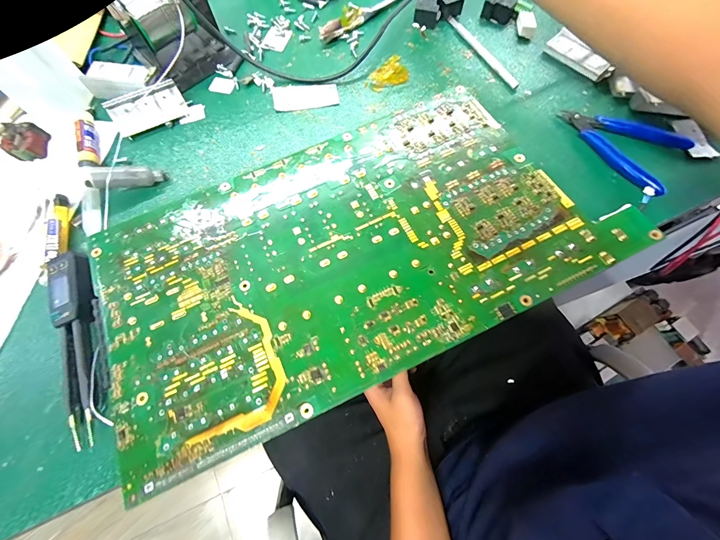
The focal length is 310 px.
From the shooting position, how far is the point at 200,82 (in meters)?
0.35

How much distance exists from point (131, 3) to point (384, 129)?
266mm

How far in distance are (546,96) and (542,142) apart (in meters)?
0.06

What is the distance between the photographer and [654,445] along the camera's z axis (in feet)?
0.68

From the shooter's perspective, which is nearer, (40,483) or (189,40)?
(40,483)

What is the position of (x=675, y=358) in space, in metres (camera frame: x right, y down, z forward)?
(0.791, 0.223, 0.783)

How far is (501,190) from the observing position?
0.23 meters

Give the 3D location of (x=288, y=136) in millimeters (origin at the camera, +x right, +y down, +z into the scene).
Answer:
(-75, -140, 328)

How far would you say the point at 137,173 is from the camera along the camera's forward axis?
0.942ft

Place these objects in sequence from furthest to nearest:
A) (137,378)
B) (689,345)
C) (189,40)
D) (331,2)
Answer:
(689,345), (331,2), (189,40), (137,378)

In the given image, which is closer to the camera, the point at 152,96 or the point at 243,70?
the point at 152,96

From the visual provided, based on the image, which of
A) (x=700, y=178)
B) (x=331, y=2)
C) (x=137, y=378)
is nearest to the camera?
(x=137, y=378)

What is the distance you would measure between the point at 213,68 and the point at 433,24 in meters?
0.27

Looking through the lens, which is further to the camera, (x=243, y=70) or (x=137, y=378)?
(x=243, y=70)

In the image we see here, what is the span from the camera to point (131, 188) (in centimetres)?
29.2

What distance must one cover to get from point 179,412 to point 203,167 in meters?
0.23

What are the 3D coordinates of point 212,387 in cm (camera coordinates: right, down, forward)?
(-9.4, 7.5, 20.0)

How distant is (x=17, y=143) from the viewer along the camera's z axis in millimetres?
290

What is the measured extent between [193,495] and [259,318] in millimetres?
956

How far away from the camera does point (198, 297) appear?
0.22m

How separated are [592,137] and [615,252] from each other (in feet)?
0.58

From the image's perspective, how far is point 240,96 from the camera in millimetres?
346

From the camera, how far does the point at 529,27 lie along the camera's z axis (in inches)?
14.46
